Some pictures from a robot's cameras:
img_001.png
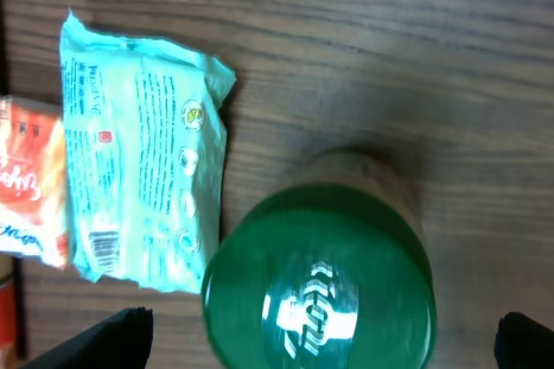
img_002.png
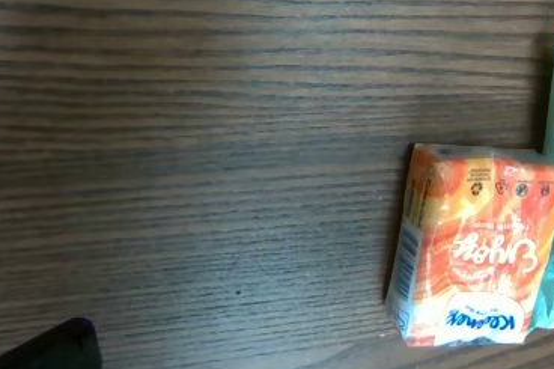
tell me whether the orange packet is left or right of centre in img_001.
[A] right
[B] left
[B] left
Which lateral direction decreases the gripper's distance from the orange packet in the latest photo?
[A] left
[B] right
[B] right
